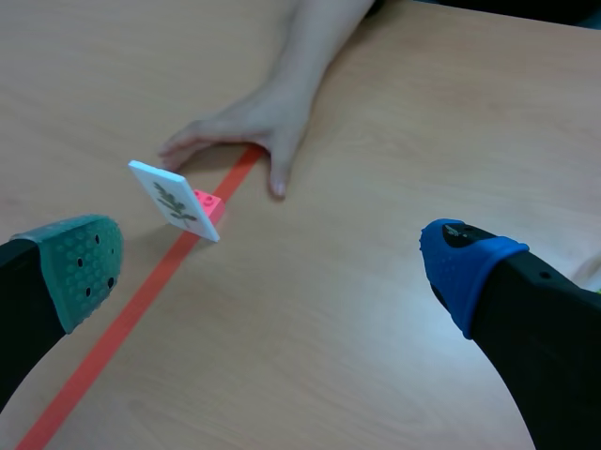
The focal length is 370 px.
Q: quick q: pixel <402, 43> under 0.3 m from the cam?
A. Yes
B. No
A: B
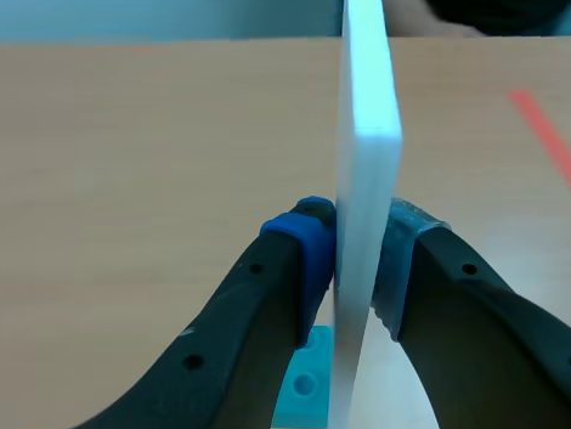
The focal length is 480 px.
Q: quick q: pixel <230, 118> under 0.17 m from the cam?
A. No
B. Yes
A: A
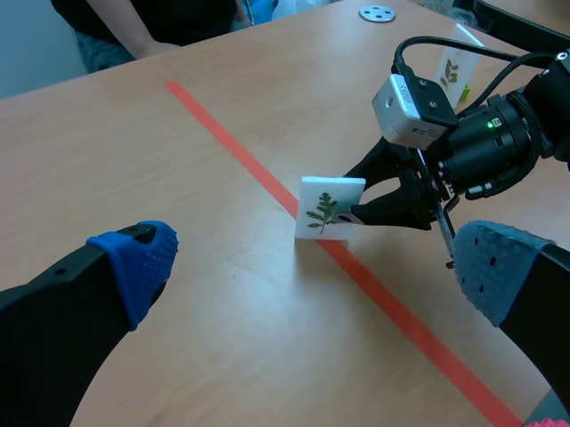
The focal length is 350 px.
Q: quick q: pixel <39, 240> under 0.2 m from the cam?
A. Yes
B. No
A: B
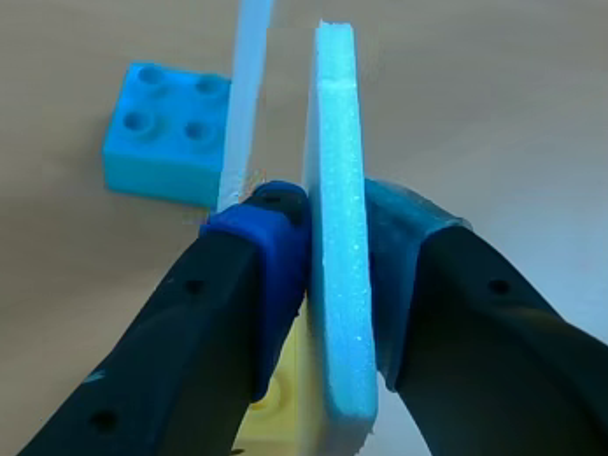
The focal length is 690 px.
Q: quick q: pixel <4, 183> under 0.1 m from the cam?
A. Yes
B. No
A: B
